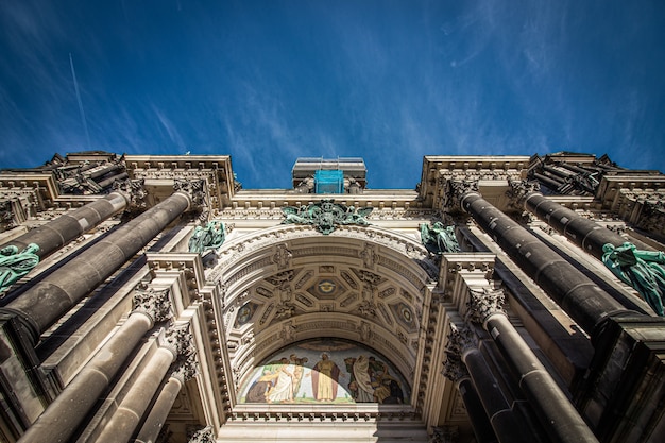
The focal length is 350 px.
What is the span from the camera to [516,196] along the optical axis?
13.3 meters

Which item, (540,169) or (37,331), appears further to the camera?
(540,169)

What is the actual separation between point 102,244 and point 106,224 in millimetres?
6170

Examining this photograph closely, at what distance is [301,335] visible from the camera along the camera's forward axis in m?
16.0

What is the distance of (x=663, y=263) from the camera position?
6922mm

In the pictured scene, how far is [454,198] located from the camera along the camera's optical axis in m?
13.8

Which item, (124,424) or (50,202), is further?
(50,202)

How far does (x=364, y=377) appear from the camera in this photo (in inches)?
557

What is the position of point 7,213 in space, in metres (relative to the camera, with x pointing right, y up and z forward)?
(-12.38, 0.32, 13.20)

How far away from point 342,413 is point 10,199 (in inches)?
593

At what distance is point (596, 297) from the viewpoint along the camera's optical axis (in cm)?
672

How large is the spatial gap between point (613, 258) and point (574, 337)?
6.95 ft

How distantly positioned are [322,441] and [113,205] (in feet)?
34.8

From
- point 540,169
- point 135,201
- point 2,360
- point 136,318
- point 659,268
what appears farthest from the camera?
point 540,169

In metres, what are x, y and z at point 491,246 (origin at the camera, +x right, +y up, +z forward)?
(5.73, -0.92, 12.49)

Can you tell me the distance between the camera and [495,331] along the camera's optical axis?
25.1 feet

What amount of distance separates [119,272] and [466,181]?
520 inches

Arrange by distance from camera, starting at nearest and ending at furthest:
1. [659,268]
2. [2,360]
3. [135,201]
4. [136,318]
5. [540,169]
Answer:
[2,360] < [659,268] < [136,318] < [135,201] < [540,169]

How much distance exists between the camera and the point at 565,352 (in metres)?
7.68

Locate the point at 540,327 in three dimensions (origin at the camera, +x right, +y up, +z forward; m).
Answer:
(5.09, -2.60, 8.48)

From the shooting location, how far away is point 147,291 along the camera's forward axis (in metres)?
8.68

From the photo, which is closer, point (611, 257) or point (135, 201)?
point (611, 257)

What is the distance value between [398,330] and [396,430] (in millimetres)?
3598
